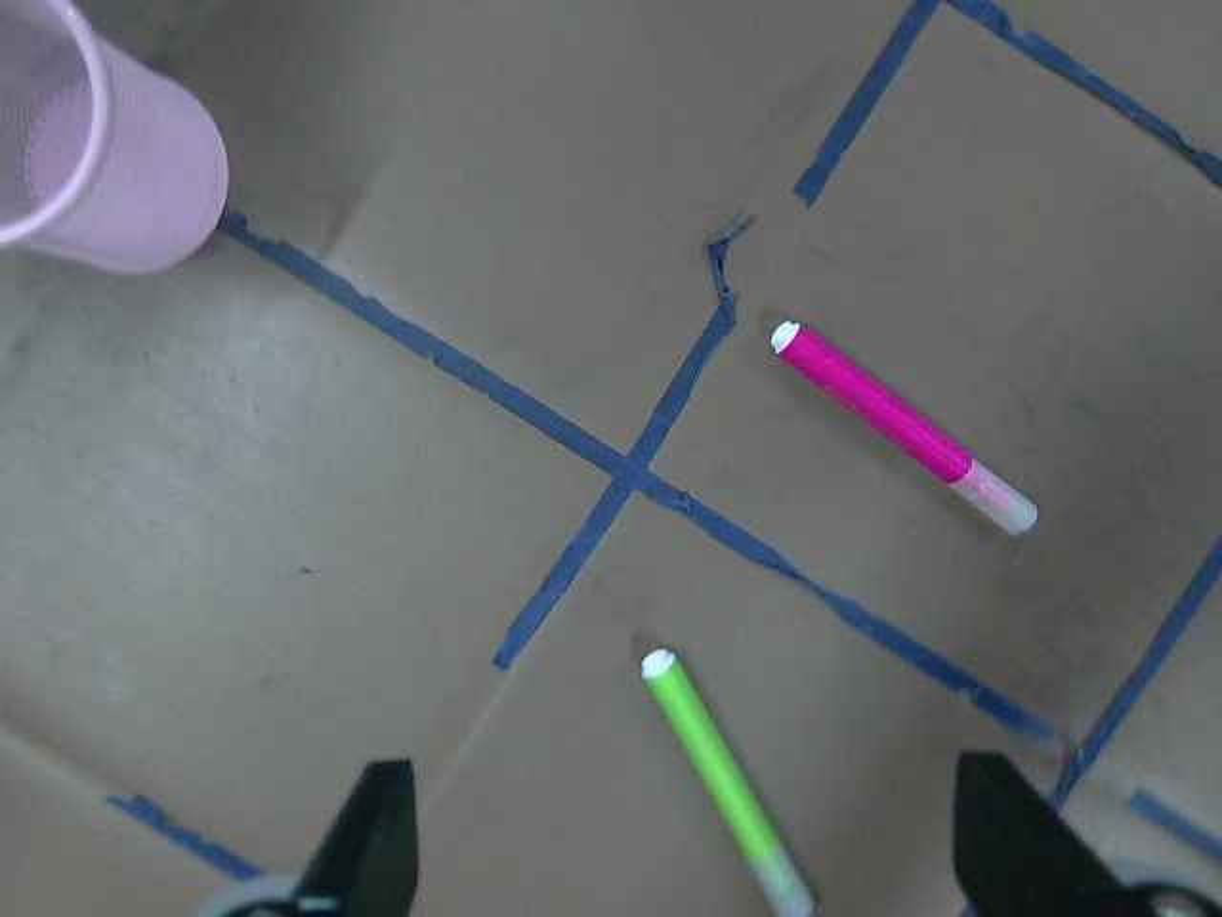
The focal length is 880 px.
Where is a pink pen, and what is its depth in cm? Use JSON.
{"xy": [795, 342], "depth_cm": 36.3}
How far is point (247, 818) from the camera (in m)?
0.386
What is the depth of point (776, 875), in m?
0.379
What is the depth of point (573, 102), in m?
0.364
